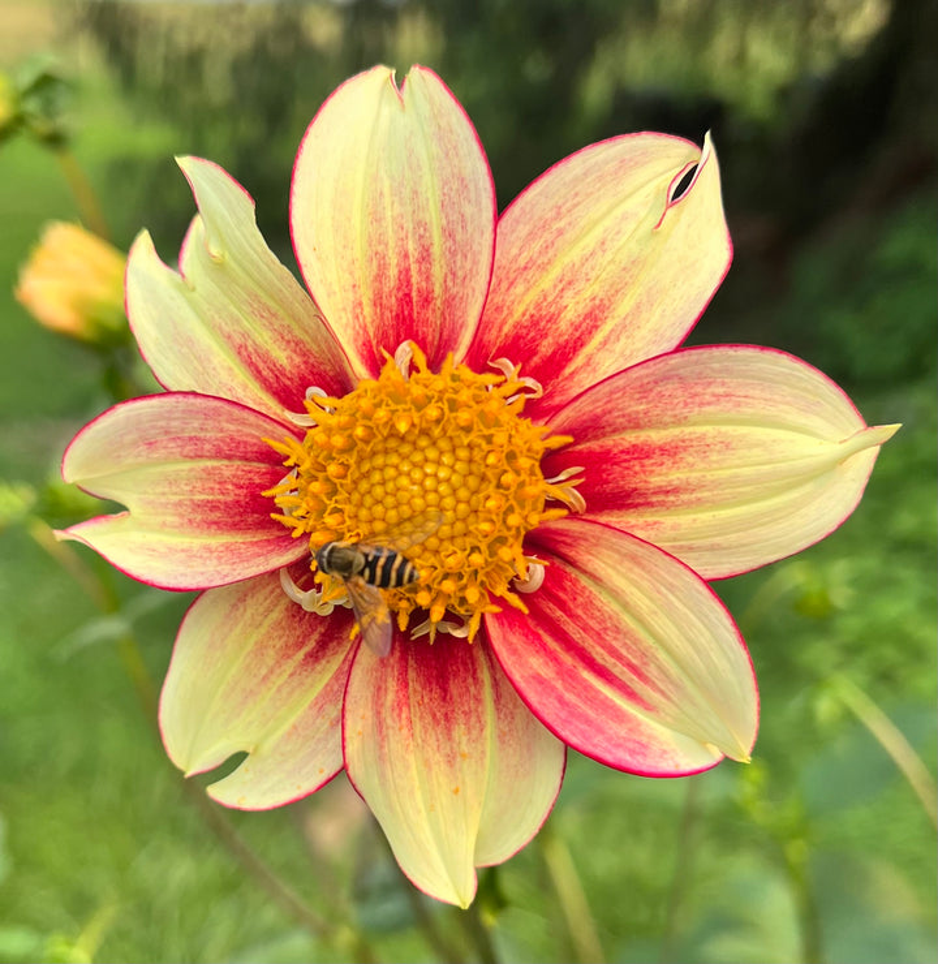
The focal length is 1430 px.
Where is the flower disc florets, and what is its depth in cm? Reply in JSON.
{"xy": [427, 483], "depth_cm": 15.5}
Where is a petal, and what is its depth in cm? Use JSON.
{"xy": [719, 455], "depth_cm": 14.8}
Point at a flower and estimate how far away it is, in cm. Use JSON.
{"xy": [467, 465], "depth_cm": 15.5}
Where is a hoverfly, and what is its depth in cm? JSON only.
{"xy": [375, 575], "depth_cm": 14.8}
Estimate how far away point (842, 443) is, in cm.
14.4
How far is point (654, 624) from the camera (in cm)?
14.8
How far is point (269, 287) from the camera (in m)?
0.154
